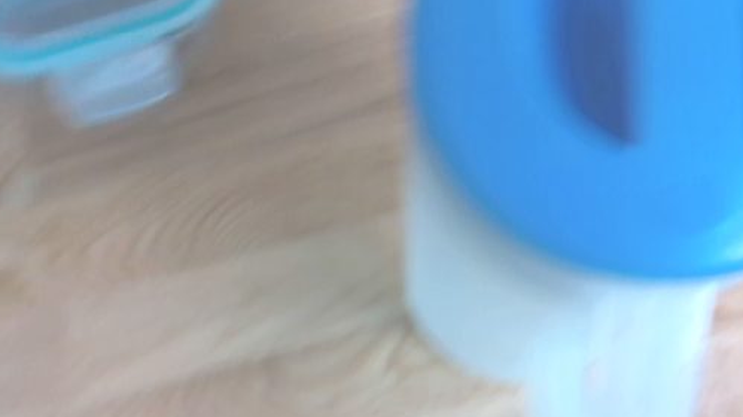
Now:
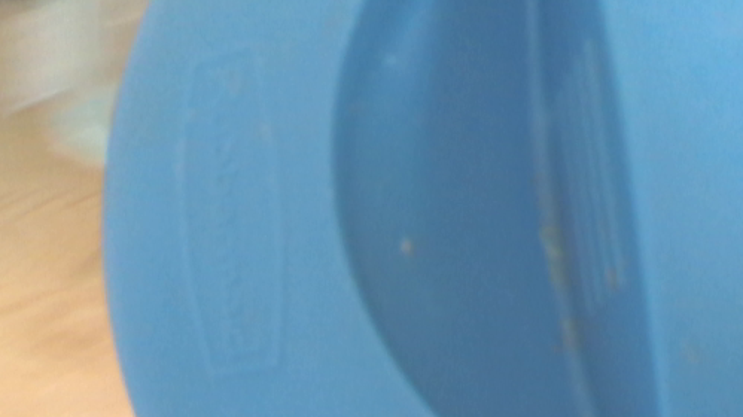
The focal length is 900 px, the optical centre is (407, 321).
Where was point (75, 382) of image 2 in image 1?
[28, 301]
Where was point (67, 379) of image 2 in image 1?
[20, 300]
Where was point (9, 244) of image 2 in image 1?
out of view
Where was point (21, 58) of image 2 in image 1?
out of view
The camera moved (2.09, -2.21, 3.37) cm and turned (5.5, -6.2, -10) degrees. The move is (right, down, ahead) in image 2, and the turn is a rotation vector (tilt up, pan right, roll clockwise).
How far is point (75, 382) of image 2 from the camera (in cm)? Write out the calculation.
Match in image 1: (28, 301)
Lens distortion: small
Corrected for the turn = (28, 301) rotated by (-5.5, 6.2, 10) degrees = (139, 331)
Parallax in x = 139 − 75 = 64 px
Pixels from centre = 139 − 407 = -268 px
Depth = (focal length × move right − pixels from centre × move ahead) / parallax = (900 × 2.09 − (-268) × 3.37) / 64 = (1881 − (-903.16)) / 64 = 2784.16 / 64 = 43.5 cm
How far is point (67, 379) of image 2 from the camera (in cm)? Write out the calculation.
Match in image 1: (20, 300)
Lens distortion: small
Corrected for the turn = (20, 300) rotated by (-5.5, 6.2, 10) degrees = (132, 329)
Parallax in x = 132 − 67 = 65 px
Pixels from centre = 132 − 407 = -275 px
Depth = (focal length × move right − pixels from centre × move ahead) / parallax = (900 × 2.09 − (-275) × 3.37) / 65 = (1881 − (-926.75)) / 65 = 2807.75 / 65 = 43.2 cm
